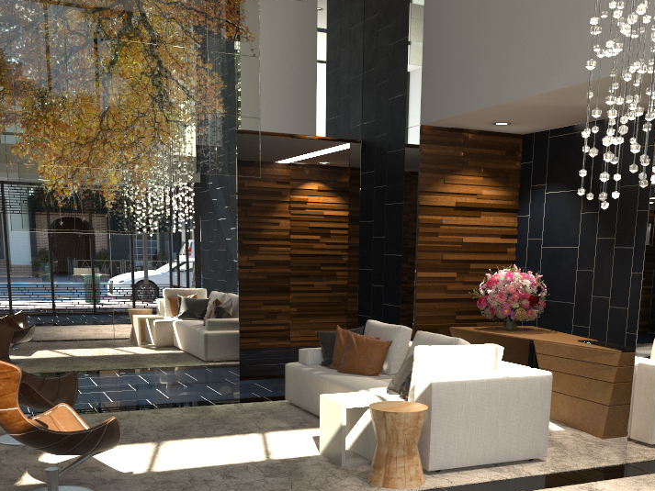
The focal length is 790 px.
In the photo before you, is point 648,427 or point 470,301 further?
point 470,301

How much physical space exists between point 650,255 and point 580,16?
198cm

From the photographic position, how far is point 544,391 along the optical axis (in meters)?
5.63

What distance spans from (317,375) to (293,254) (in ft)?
18.5

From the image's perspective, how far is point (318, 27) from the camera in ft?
31.5

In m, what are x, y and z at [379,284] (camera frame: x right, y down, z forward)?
(0.61, 0.45, 9.31)

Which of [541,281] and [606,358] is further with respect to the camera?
[541,281]

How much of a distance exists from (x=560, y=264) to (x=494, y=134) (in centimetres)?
161

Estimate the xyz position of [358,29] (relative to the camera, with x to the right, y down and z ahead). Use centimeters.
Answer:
(37, -240, 981)

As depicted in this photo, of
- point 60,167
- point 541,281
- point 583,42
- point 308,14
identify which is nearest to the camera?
point 583,42

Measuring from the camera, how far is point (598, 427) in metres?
6.48

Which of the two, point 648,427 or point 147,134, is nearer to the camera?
point 648,427

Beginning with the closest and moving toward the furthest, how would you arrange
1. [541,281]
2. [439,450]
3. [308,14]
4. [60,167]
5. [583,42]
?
[439,450]
[583,42]
[60,167]
[541,281]
[308,14]

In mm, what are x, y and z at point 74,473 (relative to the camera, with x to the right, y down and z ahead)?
(-1722, 1528, 5235)

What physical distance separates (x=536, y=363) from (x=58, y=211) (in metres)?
5.13

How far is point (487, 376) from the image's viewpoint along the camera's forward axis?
5443 mm

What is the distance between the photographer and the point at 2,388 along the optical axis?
14.3ft

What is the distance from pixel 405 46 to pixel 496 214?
200 cm

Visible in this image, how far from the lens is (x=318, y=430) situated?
21.6 ft

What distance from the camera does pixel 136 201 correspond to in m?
7.85

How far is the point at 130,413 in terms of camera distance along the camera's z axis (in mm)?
7230

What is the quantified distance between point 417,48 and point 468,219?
1.81m

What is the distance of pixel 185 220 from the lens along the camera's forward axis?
897 cm
